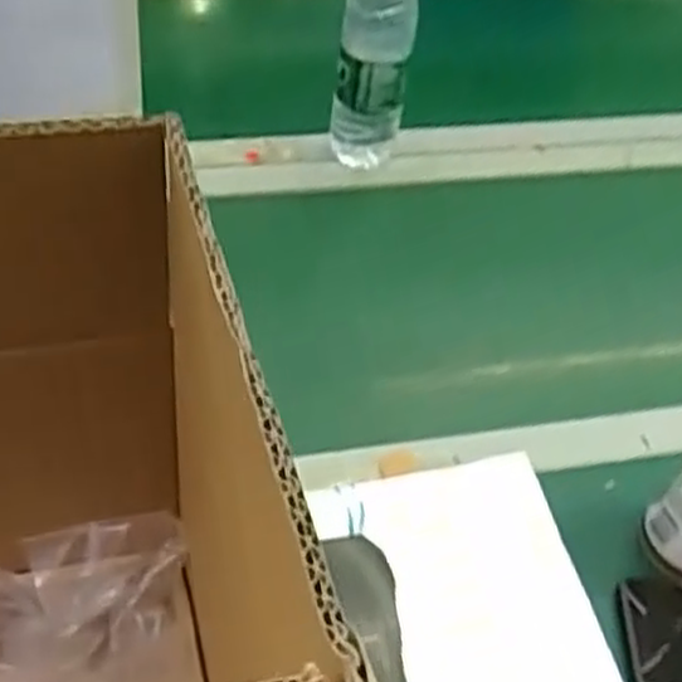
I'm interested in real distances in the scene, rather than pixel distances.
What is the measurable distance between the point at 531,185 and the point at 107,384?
0.65 m

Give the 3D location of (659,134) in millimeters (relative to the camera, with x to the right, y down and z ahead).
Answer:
(350, -227, 1052)

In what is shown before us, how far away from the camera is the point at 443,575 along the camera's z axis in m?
0.65

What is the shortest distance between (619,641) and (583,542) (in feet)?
0.23

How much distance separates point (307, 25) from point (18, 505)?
0.82 m

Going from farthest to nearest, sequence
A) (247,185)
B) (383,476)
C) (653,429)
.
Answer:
1. (247,185)
2. (653,429)
3. (383,476)

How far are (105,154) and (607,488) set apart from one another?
51.0 cm

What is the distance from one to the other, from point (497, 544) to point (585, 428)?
0.481ft

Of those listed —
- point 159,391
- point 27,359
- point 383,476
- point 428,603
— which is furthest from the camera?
point 383,476

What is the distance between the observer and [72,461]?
47.0 cm

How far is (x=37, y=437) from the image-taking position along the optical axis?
0.45 metres

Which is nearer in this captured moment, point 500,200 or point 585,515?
point 585,515

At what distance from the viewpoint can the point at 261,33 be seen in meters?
1.13

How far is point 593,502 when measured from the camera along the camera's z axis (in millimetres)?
701

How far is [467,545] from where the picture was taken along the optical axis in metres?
0.66

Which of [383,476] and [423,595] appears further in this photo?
[383,476]

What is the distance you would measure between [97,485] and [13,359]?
122 millimetres

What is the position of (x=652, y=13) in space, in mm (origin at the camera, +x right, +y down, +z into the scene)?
(445, -468, 1371)

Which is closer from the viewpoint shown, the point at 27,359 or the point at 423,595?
the point at 27,359

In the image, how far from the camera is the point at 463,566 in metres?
0.65

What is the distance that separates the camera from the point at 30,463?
1.514 ft

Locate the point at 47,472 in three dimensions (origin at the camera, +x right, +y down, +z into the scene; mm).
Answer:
(-147, 66, 471)

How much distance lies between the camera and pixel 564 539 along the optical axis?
2.229 feet
